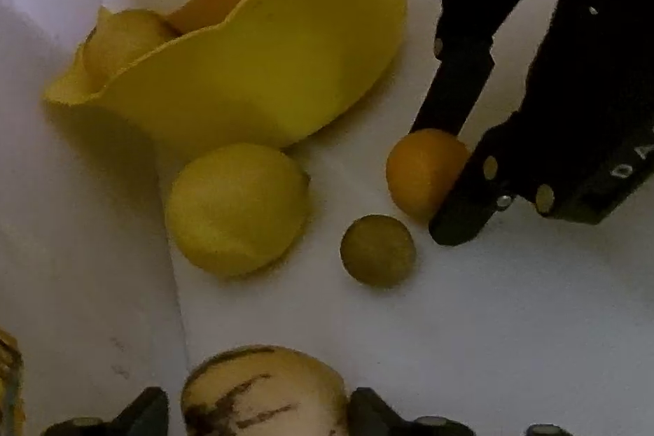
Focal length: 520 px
> Would a gripper moving from the striped melon to the kiwi need to go rightward in the frame?
yes
> Picture this frame reflected across its vertical center line. On which side of the kiwi, right or left, does the striped melon land?
right
